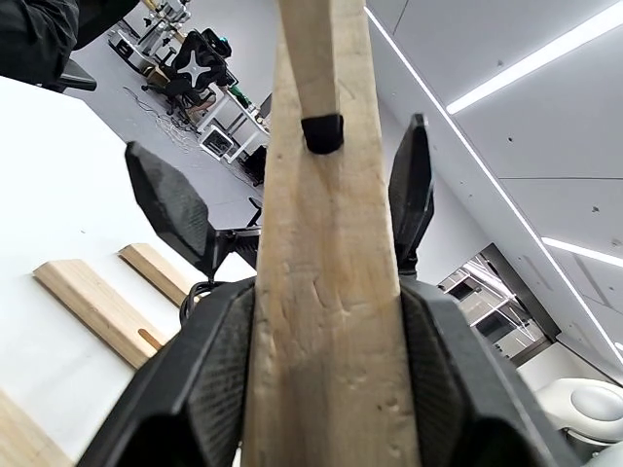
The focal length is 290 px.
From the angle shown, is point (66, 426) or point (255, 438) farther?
point (66, 426)

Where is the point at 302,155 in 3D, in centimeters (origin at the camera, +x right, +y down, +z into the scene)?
(-0.6, -3.4, 9.8)

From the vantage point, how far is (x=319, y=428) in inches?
2.74

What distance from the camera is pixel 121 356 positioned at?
0.283m

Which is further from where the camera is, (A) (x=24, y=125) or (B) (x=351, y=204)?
(A) (x=24, y=125)

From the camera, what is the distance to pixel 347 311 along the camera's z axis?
7.8 centimetres

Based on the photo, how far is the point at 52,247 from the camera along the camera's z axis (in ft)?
0.996

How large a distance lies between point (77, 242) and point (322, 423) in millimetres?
386

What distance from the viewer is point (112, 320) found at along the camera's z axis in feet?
0.907

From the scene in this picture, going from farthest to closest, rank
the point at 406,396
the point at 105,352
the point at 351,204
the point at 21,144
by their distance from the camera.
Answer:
the point at 21,144, the point at 105,352, the point at 351,204, the point at 406,396

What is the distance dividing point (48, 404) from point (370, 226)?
0.273 meters

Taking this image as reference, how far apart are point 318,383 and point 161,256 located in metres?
0.390

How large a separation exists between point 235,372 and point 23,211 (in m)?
0.380

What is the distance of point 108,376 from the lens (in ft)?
0.858

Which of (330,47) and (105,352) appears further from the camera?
(105,352)

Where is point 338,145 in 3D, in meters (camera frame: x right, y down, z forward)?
(0.005, -0.037, 0.097)

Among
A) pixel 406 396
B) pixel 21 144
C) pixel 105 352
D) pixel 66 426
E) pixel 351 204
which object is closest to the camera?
pixel 406 396

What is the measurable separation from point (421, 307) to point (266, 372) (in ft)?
0.136

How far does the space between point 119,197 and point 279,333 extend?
1.619 ft

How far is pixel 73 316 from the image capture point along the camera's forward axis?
0.893ft

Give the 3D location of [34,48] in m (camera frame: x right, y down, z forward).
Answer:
(-0.591, -0.430, 0.591)

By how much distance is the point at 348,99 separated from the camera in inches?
4.15

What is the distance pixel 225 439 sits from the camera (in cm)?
6.2
